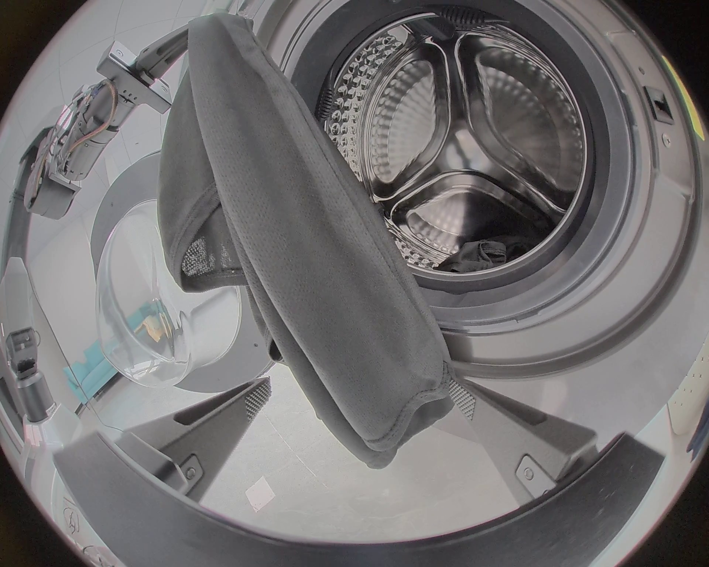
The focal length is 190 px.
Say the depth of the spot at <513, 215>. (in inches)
About 11.7 inches.
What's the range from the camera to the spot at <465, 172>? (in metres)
It's 0.303 metres away.
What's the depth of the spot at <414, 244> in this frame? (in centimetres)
48.4 centimetres.
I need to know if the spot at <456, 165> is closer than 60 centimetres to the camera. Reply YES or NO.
YES
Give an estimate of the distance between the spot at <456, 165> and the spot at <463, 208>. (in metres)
Best guess: 0.094 metres.
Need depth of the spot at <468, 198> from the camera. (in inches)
Looks like 13.3 inches.
